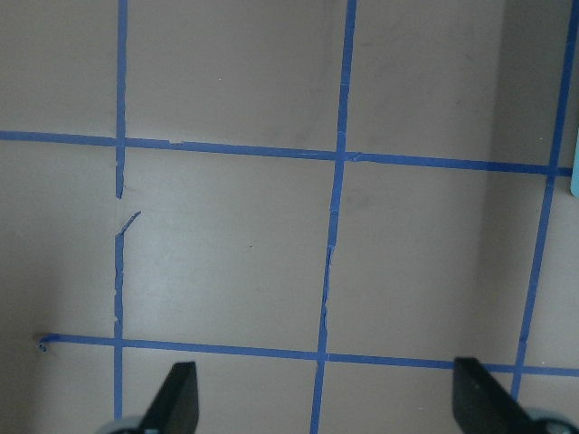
Prompt: How far does the camera sit from point (223, 64)?
Response: About 45.3 cm from the camera.

Prompt: Now find how far point (394, 195) is from point (223, 64).
Response: Somewhere around 23.8 cm.

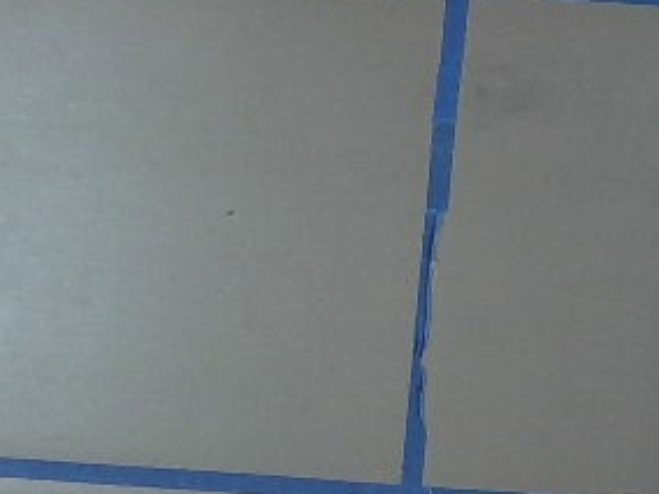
Prompt: How far does the camera sit from point (182, 230)?
Response: About 49.0 cm from the camera.

Prompt: Now find how far point (5, 26) is from point (182, 230).
Response: Somewhere around 11.9 cm.

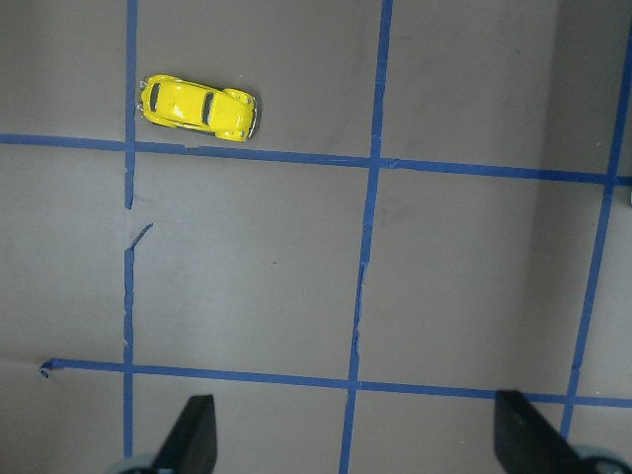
Prompt: How far does the camera sit from point (25, 389)?
Response: About 50.6 cm from the camera.

Prompt: Now find how far point (354, 191) is from point (106, 440).
Response: Somewhere around 39.7 cm.

